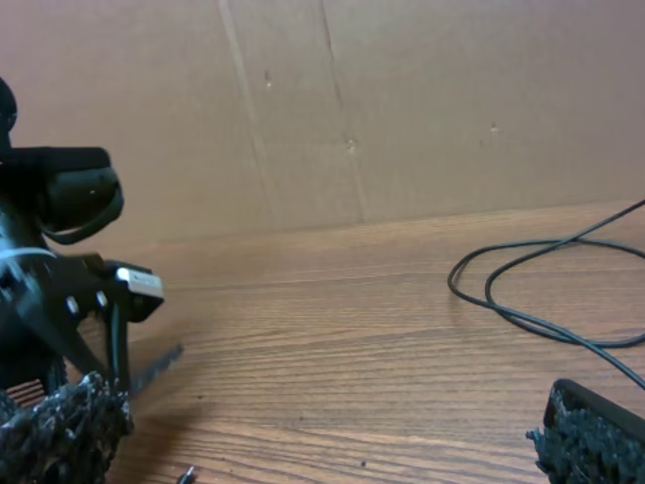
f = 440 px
Where along the depth axis is the cardboard wall seen at (449, 109), counting from the camera?
A: 79.8 centimetres
B: 54.9 centimetres
=> B
Where along the depth axis is point (354, 451), counting from the camera?
A: 15.7 centimetres
B: 8.3 centimetres
C: 29.9 centimetres
=> C
Where along the depth axis is point (399, 352), counting from the camera?
A: 325.8 centimetres
B: 158.6 centimetres
C: 77.2 centimetres
D: 37.6 centimetres
=> D
Where along the depth axis is point (573, 448), counting from the camera?
A: 5.5 centimetres
B: 8.3 centimetres
C: 3.6 centimetres
D: 2.4 centimetres
=> B
Where along the depth axis is point (577, 301), counting from the camera?
A: 38.0 centimetres
B: 12.1 centimetres
C: 67.4 centimetres
D: 21.5 centimetres
=> A
Where along the depth axis is point (513, 359), counting from the camera?
A: 33.8 centimetres
B: 124.3 centimetres
C: 64.8 centimetres
=> A
